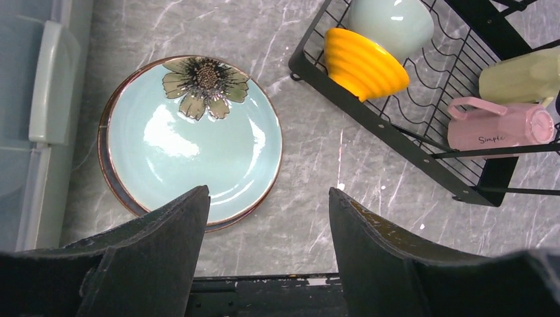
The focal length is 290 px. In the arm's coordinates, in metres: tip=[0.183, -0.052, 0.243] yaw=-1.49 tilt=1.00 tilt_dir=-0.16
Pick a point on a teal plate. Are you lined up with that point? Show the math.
Teal plate: pixel (189, 135)
Going straight down, the gripper lands at: (210, 185)
Error right in the picture ≈ -0.029 m
Error up in the picture ≈ 0.062 m
Picture right, in the arm's axes = (cos(yaw), sin(yaw)) = (cos(-1.49), sin(-1.49)) = (0.081, -0.997)
Picture up, in the arm's axes = (-sin(yaw), cos(yaw)) = (0.997, 0.081)
Move = error right × picture right + error up × picture up = -0.029 × (0.081, -0.997) + 0.062 × (0.997, 0.081) = (0.059, 0.034) m
New position = tip + move = (0.183, -0.052) + (0.059, 0.034) = (0.242, -0.018) m
Length of the move = √(0.059² + 0.034²) = 0.068 m
Lined up (within 0.02 m)? 0.068 ≥ 0.02, so no
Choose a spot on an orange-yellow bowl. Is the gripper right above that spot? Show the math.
Orange-yellow bowl: pixel (364, 69)
Going straight down, the gripper lands at: (210, 185)
Error right in the picture ≈ 0.158 m
Error up in the picture ≈ 0.139 m
Picture right, in the arm's axes = (cos(yaw), sin(yaw)) = (cos(-1.49), sin(-1.49)) = (0.081, -0.997)
Picture up, in the arm's axes = (-sin(yaw), cos(yaw)) = (0.997, 0.081)
Move = error right × picture right + error up × picture up = 0.158 × (0.081, -0.997) + 0.139 × (0.997, 0.081) = (0.151, -0.146) m
New position = tip + move = (0.183, -0.052) + (0.151, -0.146) = (0.334, -0.198) m
Length of the move = √(0.151² + (-0.146)²) = 0.210 m
Lined up (within 0.02 m)? 0.210 ≥ 0.02, so no
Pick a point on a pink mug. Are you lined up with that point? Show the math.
Pink mug: pixel (514, 125)
Going straight down, the gripper lands at: (210, 185)
Error right in the picture ≈ 0.391 m
Error up in the picture ≈ 0.089 m
Picture right, in the arm's axes = (cos(yaw), sin(yaw)) = (cos(-1.49), sin(-1.49)) = (0.081, -0.997)
Picture up, in the arm's axes = (-sin(yaw), cos(yaw)) = (0.997, 0.081)
Move = error right × picture right + error up × picture up = 0.391 × (0.081, -0.997) + 0.089 × (0.997, 0.081) = (0.120, -0.383) m
New position = tip + move = (0.183, -0.052) + (0.120, -0.383) = (0.303, -0.435) m
Length of the move = √(0.120² + (-0.383)²) = 0.401 m
Lined up (within 0.02 m)? 0.401 ≥ 0.02, so no
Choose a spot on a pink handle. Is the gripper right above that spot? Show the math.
Pink handle: pixel (473, 102)
Going straight down, the gripper lands at: (210, 185)
Error right in the picture ≈ 0.370 m
Error up in the picture ≈ 0.129 m
Picture right, in the arm's axes = (cos(yaw), sin(yaw)) = (cos(-1.49), sin(-1.49)) = (0.081, -0.997)
Picture up, in the arm's axes = (-sin(yaw), cos(yaw)) = (0.997, 0.081)
Move = error right × picture right + error up × picture up = 0.370 × (0.081, -0.997) + 0.129 × (0.997, 0.081) = (0.159, -0.358) m
New position = tip + move = (0.183, -0.052) + (0.159, -0.358) = (0.342, -0.410) m
Length of the move = √(0.159² + (-0.358)²) = 0.392 m
Lined up (within 0.02 m)? 0.392 ≥ 0.02, so no
